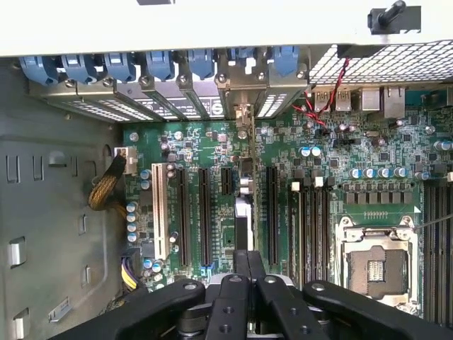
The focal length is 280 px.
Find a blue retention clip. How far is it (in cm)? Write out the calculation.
Pixel: (160, 64)
Edge pixels: (148, 67), (173, 63)
Span in the image = √((173 − 148)² + (67 − 63)²) = 25 px
Physical span ≈ 1.2 cm
Distance from the camera = focal length × physical span / span in the image = 280 × 1.2 / 25 = 13.4 cm
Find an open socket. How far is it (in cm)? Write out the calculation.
Pixel: (371, 262)
Edge pixels: (335, 264), (418, 264)
Span in the image = 418 − 335 = 83 px
Physical span ≈ 7.7 cm
Distance from the camera = focal length × physical span / span in the image = 280 × 7.7 / 83 = 26.0 cm
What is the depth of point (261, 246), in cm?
25.8
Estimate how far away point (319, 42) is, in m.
0.103
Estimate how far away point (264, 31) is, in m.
0.103
